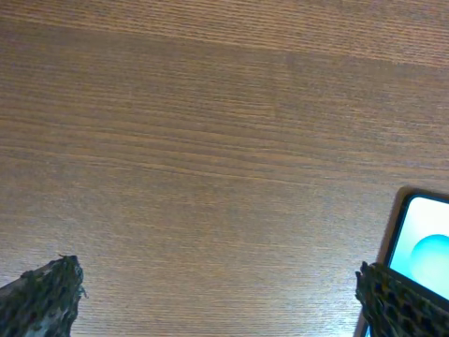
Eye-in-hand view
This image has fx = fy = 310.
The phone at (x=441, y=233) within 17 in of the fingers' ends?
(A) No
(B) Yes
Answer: B
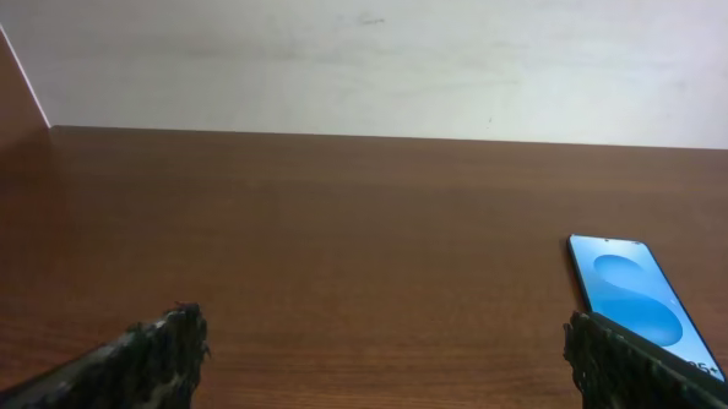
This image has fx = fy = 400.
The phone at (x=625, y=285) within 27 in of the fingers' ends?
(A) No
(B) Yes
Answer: B
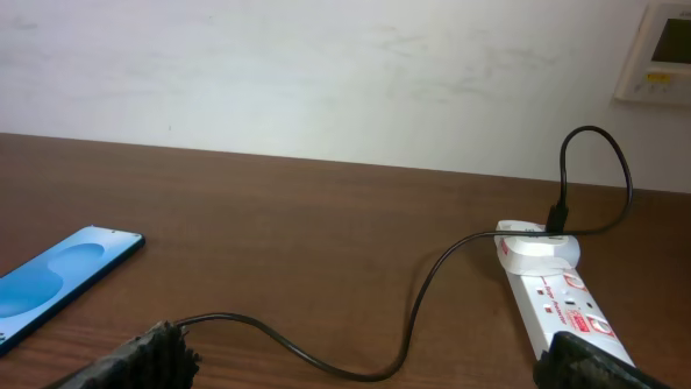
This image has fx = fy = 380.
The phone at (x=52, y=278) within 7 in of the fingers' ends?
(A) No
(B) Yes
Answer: A
